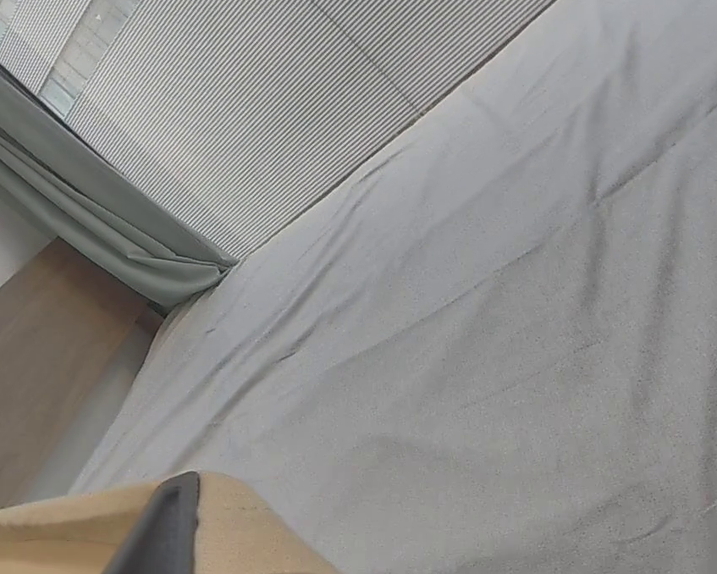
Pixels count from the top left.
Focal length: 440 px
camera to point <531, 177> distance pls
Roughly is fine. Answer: Estimated at 57 cm.
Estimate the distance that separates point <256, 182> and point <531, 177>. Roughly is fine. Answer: About 92 cm.
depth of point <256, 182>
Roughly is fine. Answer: I'd say 130 cm.
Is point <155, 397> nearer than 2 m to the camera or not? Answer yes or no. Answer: Yes.
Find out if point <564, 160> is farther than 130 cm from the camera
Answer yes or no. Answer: No.
